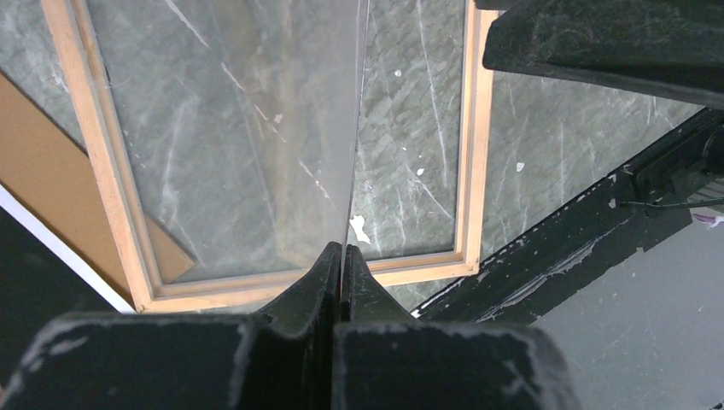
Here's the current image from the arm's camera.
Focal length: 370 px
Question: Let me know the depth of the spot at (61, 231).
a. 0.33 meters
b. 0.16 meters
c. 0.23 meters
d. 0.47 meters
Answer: a

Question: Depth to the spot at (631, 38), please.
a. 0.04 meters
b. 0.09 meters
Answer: b

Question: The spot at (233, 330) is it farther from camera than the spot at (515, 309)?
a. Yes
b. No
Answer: b

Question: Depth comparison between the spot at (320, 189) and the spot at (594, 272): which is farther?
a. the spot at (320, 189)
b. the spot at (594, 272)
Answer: b

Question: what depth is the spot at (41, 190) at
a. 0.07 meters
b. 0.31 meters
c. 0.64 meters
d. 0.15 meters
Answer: b

